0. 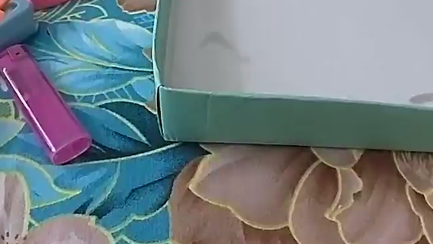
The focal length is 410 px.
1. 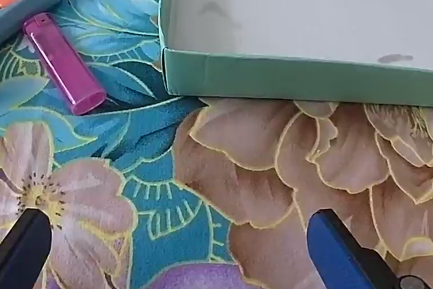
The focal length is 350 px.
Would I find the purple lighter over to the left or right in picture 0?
left
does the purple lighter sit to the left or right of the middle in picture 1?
left
